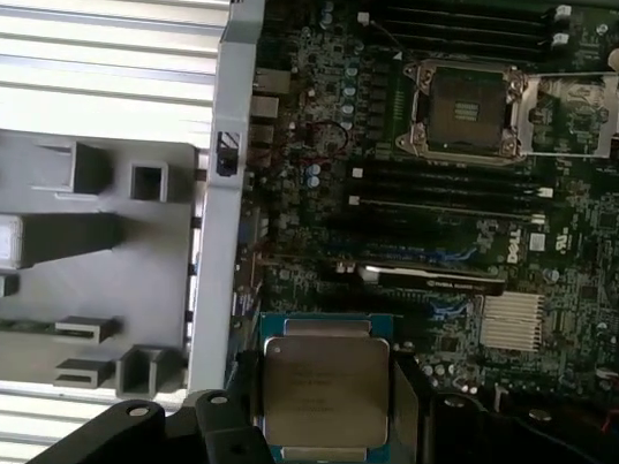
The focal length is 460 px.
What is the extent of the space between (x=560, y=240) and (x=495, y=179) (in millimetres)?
72

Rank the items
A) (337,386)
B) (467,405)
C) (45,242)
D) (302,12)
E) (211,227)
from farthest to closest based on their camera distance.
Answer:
(302,12), (45,242), (211,227), (337,386), (467,405)

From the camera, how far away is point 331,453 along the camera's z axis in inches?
6.20

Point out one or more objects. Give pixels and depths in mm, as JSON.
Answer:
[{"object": "cpu", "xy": [325, 392], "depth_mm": 156}]

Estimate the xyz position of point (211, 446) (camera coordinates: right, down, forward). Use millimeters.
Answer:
(-20, 43, 91)

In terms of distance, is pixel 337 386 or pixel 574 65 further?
pixel 574 65

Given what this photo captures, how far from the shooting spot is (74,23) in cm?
36.4

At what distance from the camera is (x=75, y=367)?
1.150 ft

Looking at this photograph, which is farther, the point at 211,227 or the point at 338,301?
the point at 338,301

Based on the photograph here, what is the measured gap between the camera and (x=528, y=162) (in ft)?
1.179

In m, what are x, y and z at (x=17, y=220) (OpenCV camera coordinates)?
(-0.151, -0.006, 0.228)

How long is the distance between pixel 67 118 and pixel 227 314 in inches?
10.41

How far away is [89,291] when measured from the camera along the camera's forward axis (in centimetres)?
36.8

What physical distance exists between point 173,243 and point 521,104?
293 mm

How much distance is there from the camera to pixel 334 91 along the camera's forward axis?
1.153 feet

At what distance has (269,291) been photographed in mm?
357

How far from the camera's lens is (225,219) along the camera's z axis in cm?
20.4

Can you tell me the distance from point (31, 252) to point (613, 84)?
1.292ft
